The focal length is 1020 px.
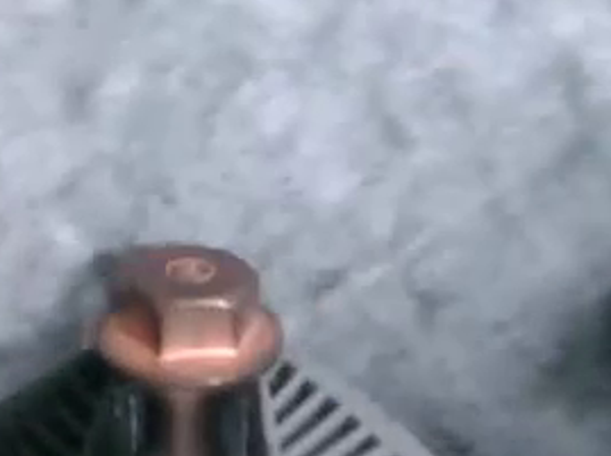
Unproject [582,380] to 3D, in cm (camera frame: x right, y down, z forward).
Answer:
(3.1, 1.7, 12.1)

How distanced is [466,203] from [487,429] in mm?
28

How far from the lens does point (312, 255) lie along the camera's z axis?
117mm

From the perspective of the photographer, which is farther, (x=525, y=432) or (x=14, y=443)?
(x=525, y=432)

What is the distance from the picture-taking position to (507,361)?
120mm

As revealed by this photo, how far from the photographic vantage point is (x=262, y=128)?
0.112 meters

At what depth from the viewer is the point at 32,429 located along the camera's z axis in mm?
103

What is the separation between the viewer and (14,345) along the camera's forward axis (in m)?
0.121

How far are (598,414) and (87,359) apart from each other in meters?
0.059

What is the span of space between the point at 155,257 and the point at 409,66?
0.114ft

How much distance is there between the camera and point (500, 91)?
11.0 cm

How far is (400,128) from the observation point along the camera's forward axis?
0.366ft

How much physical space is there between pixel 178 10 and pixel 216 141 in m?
0.015

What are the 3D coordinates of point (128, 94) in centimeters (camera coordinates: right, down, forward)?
(-1.9, -1.5, 11.1)

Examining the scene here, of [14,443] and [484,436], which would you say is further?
[484,436]

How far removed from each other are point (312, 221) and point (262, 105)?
0.047 feet

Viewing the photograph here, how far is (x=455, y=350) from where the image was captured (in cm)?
12.0

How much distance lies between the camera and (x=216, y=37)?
0.109 m

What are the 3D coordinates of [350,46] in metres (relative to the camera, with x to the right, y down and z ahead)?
(0.005, -0.019, 0.109)

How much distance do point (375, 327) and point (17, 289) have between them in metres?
0.042
